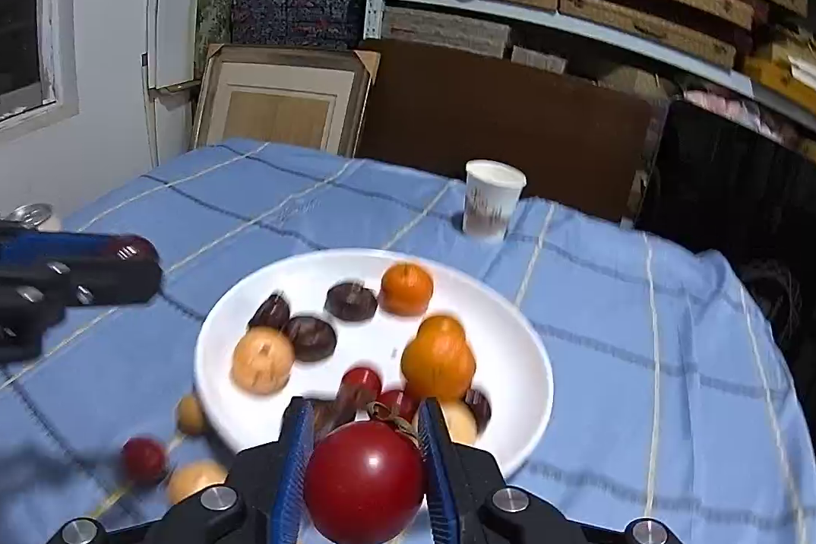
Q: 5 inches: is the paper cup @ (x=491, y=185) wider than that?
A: no
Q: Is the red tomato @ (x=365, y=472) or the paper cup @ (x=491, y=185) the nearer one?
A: the red tomato
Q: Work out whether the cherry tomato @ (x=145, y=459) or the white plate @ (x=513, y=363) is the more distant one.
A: the white plate
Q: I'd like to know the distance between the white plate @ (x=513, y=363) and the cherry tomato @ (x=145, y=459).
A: approximately 270 millimetres
